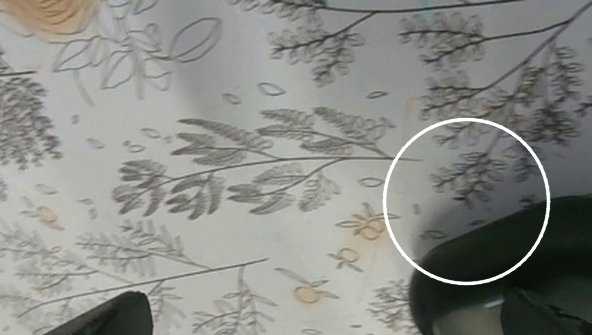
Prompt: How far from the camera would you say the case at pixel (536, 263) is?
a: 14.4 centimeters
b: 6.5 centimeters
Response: a

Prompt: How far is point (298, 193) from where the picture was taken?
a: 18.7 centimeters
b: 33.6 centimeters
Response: a

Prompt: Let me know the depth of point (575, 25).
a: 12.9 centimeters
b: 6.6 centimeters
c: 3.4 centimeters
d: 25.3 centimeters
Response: a

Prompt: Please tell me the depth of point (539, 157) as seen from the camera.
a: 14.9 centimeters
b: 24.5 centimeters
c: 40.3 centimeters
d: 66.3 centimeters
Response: a

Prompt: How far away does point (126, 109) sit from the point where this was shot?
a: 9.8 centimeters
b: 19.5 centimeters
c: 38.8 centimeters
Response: b

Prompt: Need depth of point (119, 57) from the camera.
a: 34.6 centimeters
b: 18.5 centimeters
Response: b

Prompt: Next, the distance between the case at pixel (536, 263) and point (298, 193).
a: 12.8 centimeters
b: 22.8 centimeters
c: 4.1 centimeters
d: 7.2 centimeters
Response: d

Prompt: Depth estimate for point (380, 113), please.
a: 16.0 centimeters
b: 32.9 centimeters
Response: a

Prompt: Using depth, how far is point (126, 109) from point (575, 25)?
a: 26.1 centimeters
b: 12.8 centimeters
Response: b

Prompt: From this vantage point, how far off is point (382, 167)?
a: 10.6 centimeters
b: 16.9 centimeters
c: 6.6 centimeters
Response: b

